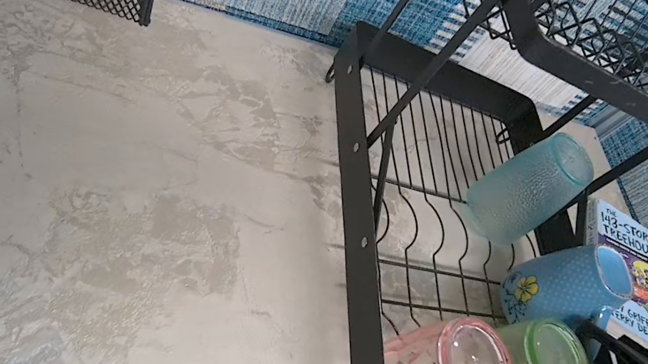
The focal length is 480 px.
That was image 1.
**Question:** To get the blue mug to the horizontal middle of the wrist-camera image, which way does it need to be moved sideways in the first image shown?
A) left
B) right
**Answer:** A) left

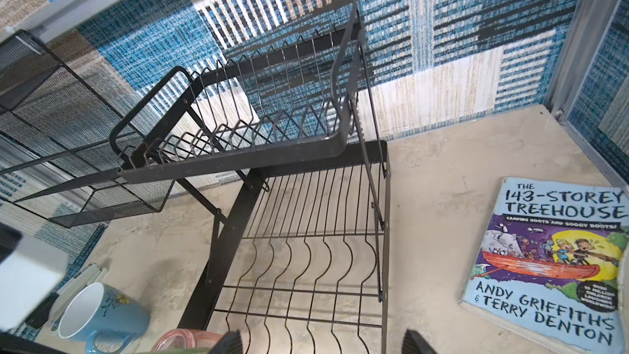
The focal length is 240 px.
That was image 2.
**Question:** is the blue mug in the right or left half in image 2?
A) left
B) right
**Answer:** A) left

